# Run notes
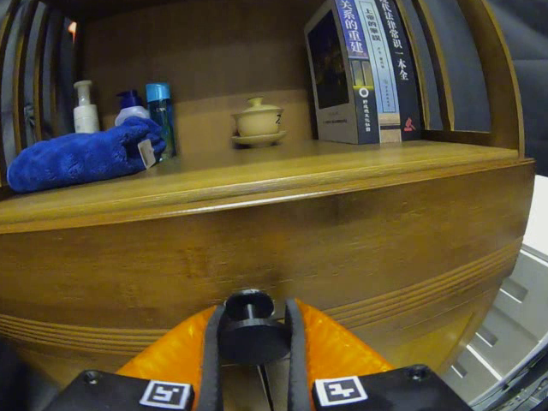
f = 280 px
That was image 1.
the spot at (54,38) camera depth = 0.274 m
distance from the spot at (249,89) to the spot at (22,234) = 0.467 m
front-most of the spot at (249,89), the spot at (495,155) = the spot at (495,155)
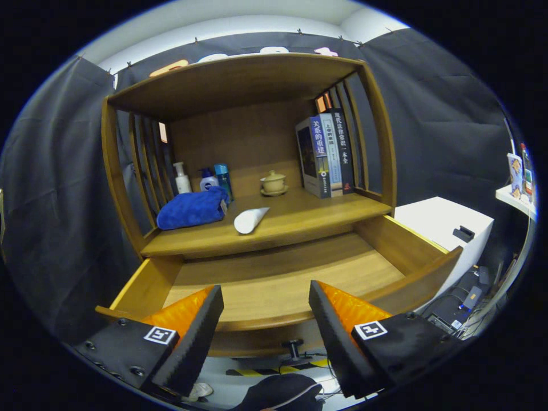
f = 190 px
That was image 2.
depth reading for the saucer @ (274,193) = 0.595 m
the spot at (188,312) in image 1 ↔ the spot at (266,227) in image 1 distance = 0.083 m
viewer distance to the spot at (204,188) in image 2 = 0.600 m
